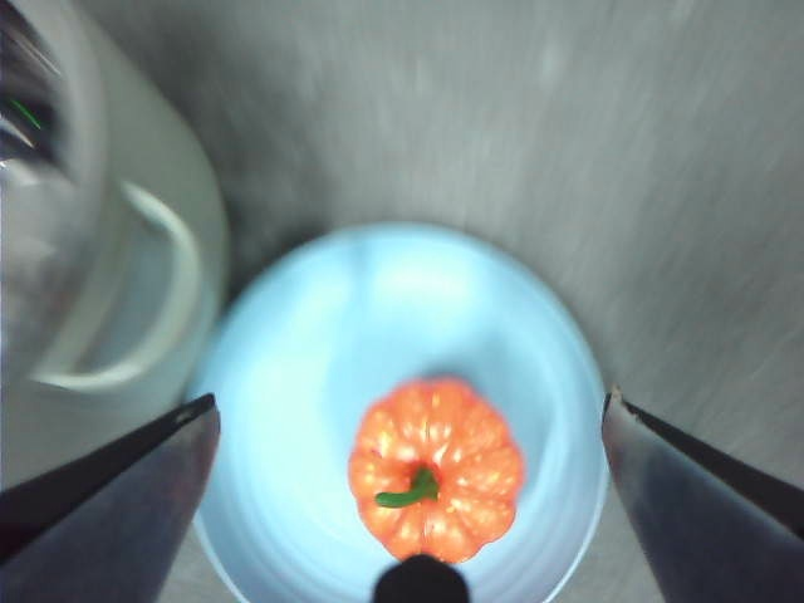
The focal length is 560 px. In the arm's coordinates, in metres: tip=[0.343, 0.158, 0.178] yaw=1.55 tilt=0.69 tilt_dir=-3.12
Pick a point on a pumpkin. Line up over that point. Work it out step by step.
Pumpkin: at (434, 483)
Going straight down, the gripper lands at: (418, 442)
Error right in the image ≈ 0.005 m
Error up in the image ≈ -0.016 m
Image right, in the arm's axes = (cos(yaw), sin(yaw)) = (cos(1.55), sin(1.55)) = (0.021, 1.000)
Image up, in the arm's axes = (-sin(yaw), cos(yaw)) = (-1.000, 0.021)
Move = error right × image right + error up × image up = 0.005 × (0.021, 1.000) + (-0.016) × (-1.000, 0.021) = (0.016, 0.005) m
Target = tip + move = (0.343, 0.158) + (0.016, 0.005) = (0.359, 0.163) m
Distance to move = √(0.016² + 0.005²) = 0.017 m
Already lined up (within 0.02 m)? 0.017 < 0.02, so yes
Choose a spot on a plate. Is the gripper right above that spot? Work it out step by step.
Plate: at (290, 416)
Going straight down, the gripper lands at: (418, 442)
Error right in the image ≈ -0.067 m
Error up in the image ≈ 0.018 m
Image right, in the arm's axes = (cos(yaw), sin(yaw)) = (cos(1.55), sin(1.55)) = (0.021, 1.000)
Image up, in the arm's axes = (-sin(yaw), cos(yaw)) = (-1.000, 0.021)
Move = error right × image right + error up × image up = -0.067 × (0.021, 1.000) + 0.018 × (-1.000, 0.021) = (-0.019, -0.067) m
Target = tip + move = (0.343, 0.158) + (-0.019, -0.067) = (0.324, 0.091) m
Distance to move = √((-0.019)² + (-0.067)²) = 0.070 m
Lined up (within 0.02 m)? 0.070 ≥ 0.02, so no
